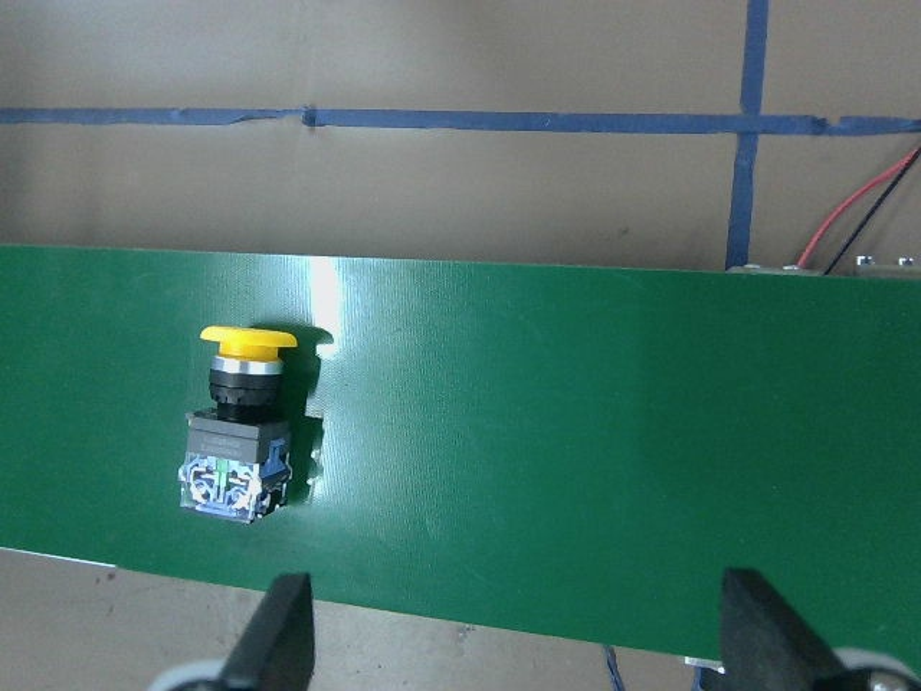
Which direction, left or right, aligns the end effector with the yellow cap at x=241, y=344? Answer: left
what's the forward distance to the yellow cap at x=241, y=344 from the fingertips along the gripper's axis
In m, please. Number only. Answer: 0.131
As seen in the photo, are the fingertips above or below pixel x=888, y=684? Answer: above
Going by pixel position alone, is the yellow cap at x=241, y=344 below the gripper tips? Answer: no
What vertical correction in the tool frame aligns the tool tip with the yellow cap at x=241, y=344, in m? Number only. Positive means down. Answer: -0.044
